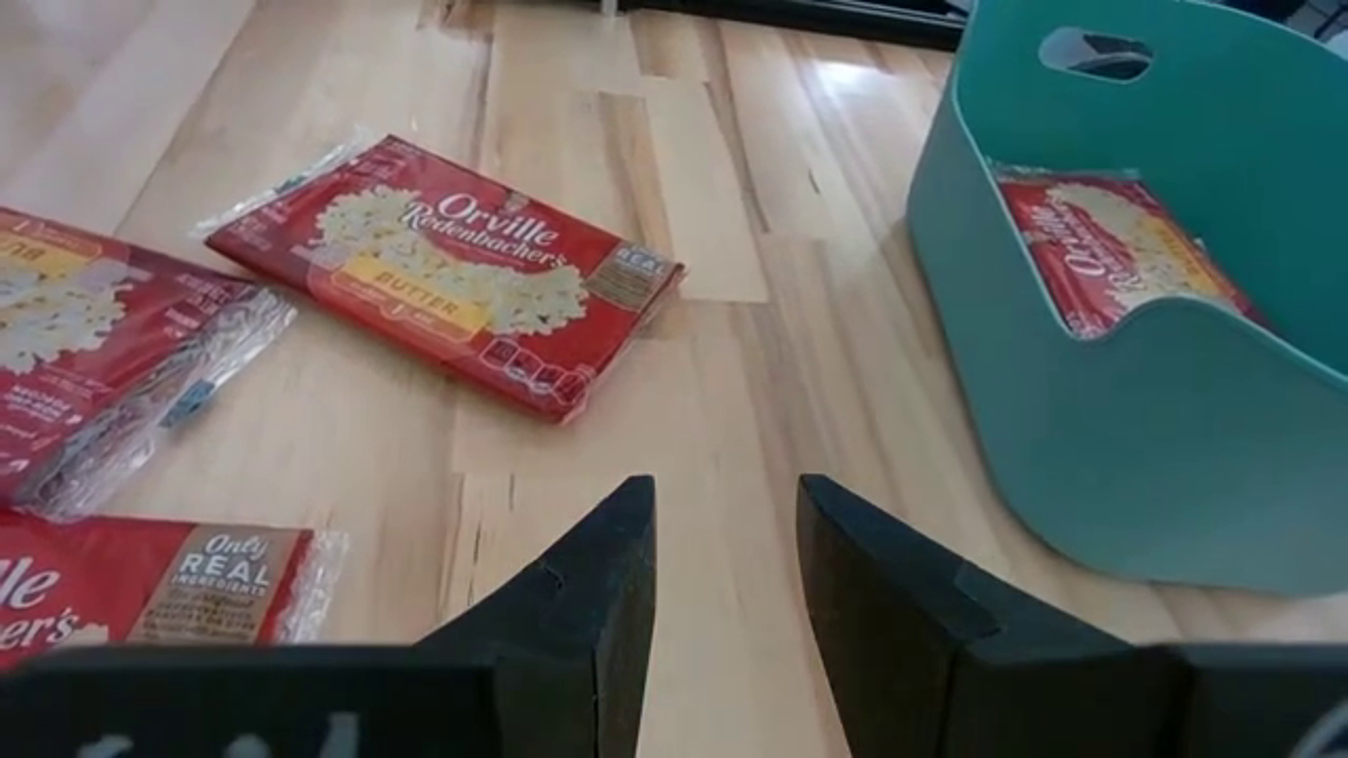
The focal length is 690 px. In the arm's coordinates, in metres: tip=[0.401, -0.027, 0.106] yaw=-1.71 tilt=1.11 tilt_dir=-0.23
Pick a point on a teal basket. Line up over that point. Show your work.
Teal basket: at (1163, 430)
Spot straight below the gripper: (635, 718)
Error right in the image ≈ 0.140 m
Error up in the image ≈ 0.063 m
Image right, in the arm's axes = (cos(yaw), sin(yaw)) = (cos(-1.71), sin(-1.71)) = (-0.139, -0.990)
Image up, in the arm's axes = (-sin(yaw), cos(yaw)) = (0.990, -0.139)
Move = error right × image right + error up × image up = 0.140 × (-0.139, -0.990) + 0.063 × (0.990, -0.139) = (0.043, -0.147) m
Goal = tip + move = (0.401, -0.027) + (0.043, -0.147) = (0.444, -0.174) m
Distance to move = √(0.043² + (-0.147)²) = 0.153 m
Lined up before moving (within 0.02 m)? 0.153 ≥ 0.02, so no
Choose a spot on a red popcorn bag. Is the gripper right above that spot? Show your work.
Red popcorn bag: at (502, 287)
Spot straight below the gripper: (635, 718)
Error right in the image ≈ -0.063 m
Error up in the image ≈ 0.151 m
Image right, in the arm's axes = (cos(yaw), sin(yaw)) = (cos(-1.71), sin(-1.71)) = (-0.139, -0.990)
Image up, in the arm's axes = (-sin(yaw), cos(yaw)) = (0.990, -0.139)
Move = error right × image right + error up × image up = -0.063 × (-0.139, -0.990) + 0.151 × (0.990, -0.139) = (0.158, 0.041) m
Goal = tip + move = (0.401, -0.027) + (0.158, 0.041) = (0.559, 0.014) m
Distance to move = √(0.158² + 0.041²) = 0.163 m
Lined up (within 0.02 m)? 0.163 ≥ 0.02, so no
